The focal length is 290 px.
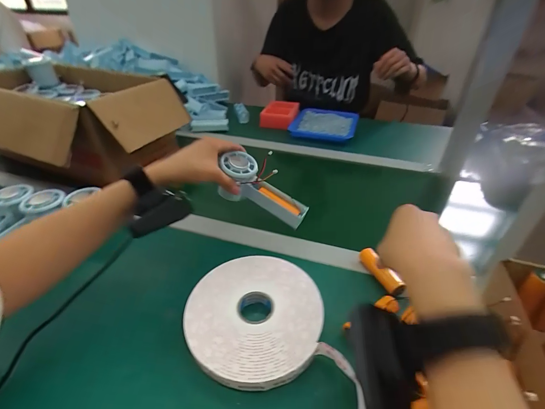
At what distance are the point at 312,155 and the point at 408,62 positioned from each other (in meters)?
0.36

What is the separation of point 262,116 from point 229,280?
0.58 metres

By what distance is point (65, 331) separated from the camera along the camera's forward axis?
0.31 meters

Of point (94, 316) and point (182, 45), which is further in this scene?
point (182, 45)

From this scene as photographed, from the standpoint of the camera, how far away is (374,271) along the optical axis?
399mm

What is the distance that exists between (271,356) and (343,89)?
98.4 cm

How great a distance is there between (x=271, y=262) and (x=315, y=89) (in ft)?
2.98

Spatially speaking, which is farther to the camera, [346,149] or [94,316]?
[346,149]

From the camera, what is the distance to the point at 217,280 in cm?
36.5

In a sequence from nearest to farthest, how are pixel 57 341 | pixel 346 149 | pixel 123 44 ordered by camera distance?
1. pixel 57 341
2. pixel 346 149
3. pixel 123 44

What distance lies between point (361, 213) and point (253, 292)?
1120 millimetres

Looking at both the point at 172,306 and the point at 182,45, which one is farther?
the point at 182,45

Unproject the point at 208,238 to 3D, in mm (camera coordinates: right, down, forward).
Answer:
(-99, 53, 443)

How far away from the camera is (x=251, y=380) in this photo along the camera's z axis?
0.27m

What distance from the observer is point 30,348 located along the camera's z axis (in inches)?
11.59

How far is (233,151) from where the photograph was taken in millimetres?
434

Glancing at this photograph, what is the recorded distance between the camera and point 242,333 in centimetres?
30.9

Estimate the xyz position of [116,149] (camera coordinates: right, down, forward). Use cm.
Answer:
(-27.9, -9.7, 51.1)

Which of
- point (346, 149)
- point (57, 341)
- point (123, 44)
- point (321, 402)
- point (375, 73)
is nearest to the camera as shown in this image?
point (321, 402)

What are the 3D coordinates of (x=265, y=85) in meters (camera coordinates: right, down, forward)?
(-0.031, -0.487, 1.177)

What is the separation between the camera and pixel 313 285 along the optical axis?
1.173ft

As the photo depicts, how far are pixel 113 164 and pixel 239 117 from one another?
1.387ft

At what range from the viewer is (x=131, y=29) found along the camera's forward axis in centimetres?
101.7
